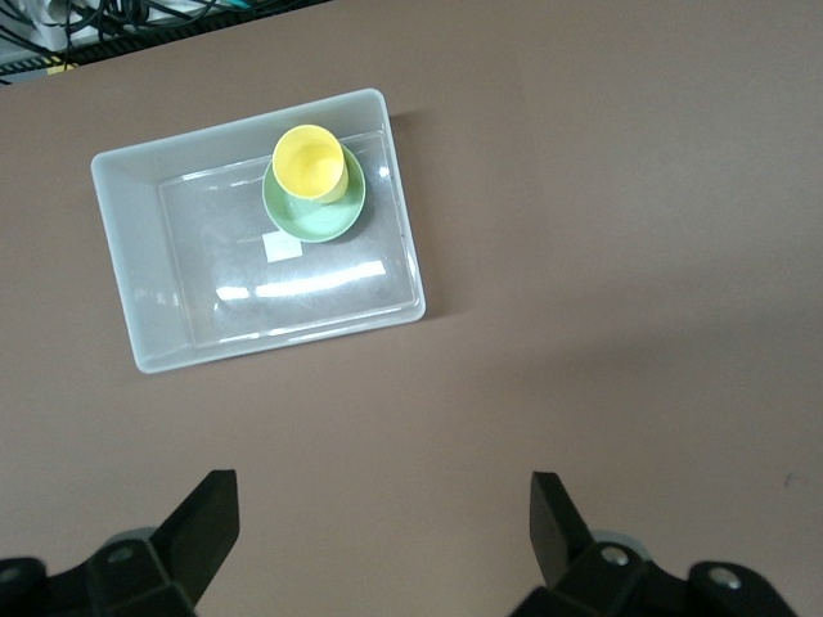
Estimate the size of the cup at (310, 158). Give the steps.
Physical size ≈ 7.4 cm
Edge pixels: (310, 125), (310, 199)
Apparent size = 199 - 125 = 74 px
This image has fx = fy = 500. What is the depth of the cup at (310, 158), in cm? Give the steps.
Depth = focal length × physical size / apparent size = 500 × 7.4 / 74 = 50.0 cm
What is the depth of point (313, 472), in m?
0.629
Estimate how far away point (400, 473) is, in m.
0.622
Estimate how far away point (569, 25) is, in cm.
57.9
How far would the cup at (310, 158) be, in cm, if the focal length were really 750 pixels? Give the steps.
Depth = focal length × physical size / apparent size = 750 × 7.4 / 74 = 75.0 cm
